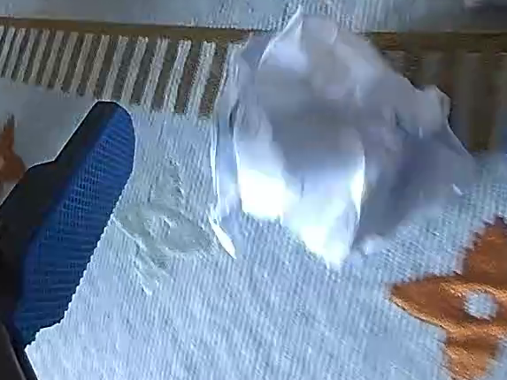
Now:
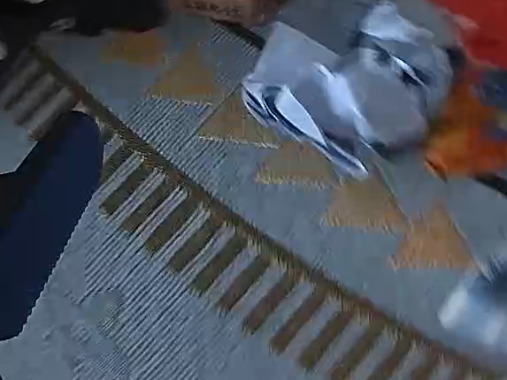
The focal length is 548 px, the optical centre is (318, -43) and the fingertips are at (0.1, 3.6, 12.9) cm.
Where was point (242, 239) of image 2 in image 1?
[250, 46]
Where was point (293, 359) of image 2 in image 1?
[356, 134]
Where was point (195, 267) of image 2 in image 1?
[225, 98]
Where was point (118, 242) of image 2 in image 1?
[154, 122]
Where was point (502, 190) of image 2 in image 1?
out of view
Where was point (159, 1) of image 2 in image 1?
out of view
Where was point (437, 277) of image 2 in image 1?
out of view
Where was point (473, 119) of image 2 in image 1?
out of view
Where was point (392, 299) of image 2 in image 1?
[413, 17]
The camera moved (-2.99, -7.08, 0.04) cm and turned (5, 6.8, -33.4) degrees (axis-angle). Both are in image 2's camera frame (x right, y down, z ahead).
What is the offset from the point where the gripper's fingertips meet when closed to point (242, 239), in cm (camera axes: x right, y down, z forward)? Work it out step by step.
Match in image 1: (250, 46)
Lens distortion: too large to triangulate
Estimated depth ≈ 15.7 cm
Right of the camera ≈ -2.4 cm
Down from the camera ≈ 9.0 cm
Offset = (right, down, depth) - fingertips = (-2.4, 9.0, 15.7) - (0.1, 3.6, 12.9) = (-2.5, 5.4, 2.8) cm
Between the fingers? no
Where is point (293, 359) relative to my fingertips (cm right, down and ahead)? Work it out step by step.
Match in image 1: (356, 134)
Lens distortion: too large to triangulate
Estimated depth ≈ 13.1 cm
Right of the camera ≈ -0.7 cm
Down from the camera ≈ 12.0 cm
Offset = (right, down, depth) - fingertips = (-0.7, 12.0, 13.1) - (0.1, 3.6, 12.9) = (-0.8, 8.4, 0.2) cm
Between the fingers? no
